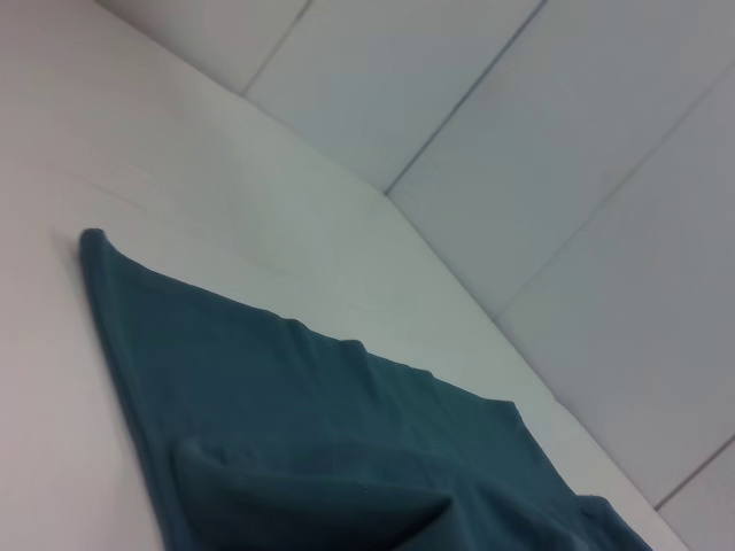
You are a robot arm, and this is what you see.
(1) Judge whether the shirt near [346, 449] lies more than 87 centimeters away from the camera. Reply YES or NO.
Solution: NO
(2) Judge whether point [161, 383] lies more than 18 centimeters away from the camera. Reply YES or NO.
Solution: YES
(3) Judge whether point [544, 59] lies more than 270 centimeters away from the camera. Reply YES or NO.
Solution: NO
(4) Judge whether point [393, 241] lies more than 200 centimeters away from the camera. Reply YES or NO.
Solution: NO
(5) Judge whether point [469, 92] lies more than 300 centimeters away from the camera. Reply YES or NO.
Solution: NO
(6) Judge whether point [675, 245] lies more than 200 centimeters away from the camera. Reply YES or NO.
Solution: NO
